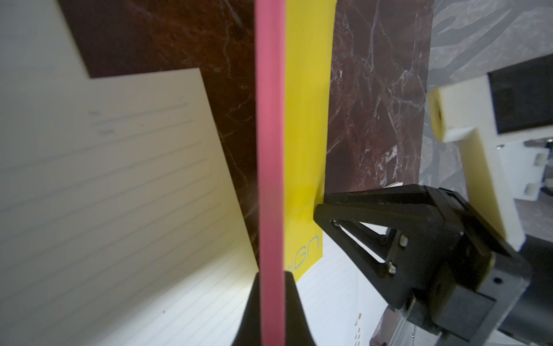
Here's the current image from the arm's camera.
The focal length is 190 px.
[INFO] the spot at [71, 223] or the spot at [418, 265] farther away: The spot at [418, 265].
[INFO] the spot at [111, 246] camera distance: 79 mm.
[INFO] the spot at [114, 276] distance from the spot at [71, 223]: 26 mm.
